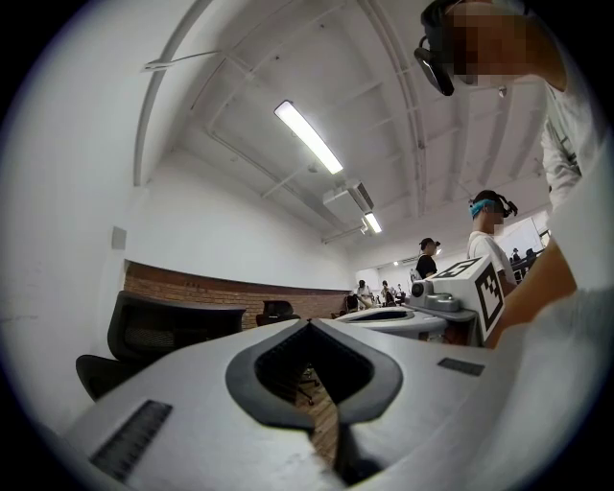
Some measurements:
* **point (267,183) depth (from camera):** 275.5 cm.
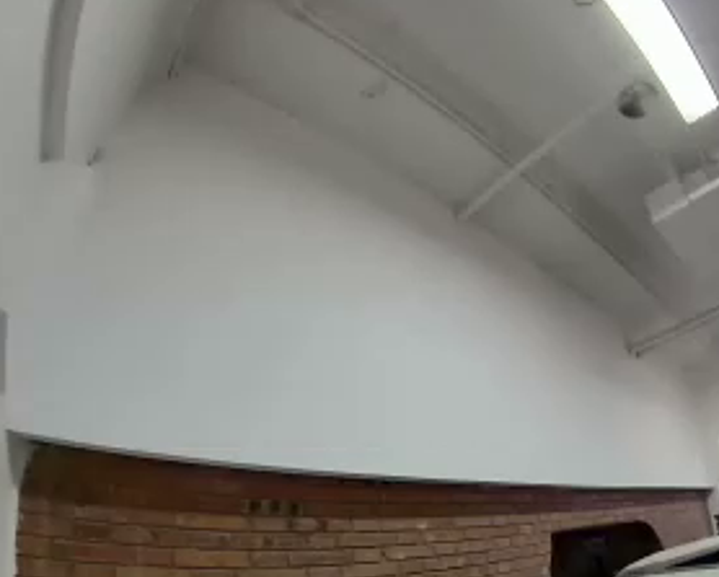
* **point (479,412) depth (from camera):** 199.7 cm.
